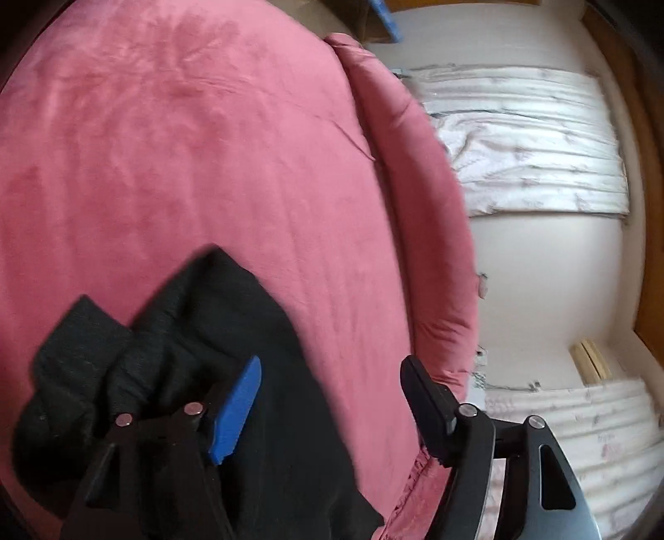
The spot at pixel (252, 215) vs the spot at pixel (507, 372): is the first one nearer the camera? Yes.
Of the two, the spot at pixel (399, 291) and the spot at pixel (543, 314), which is closest to the camera? The spot at pixel (399, 291).
Pick the nearer of the spot at pixel (506, 334) and the spot at pixel (365, 142). The spot at pixel (365, 142).
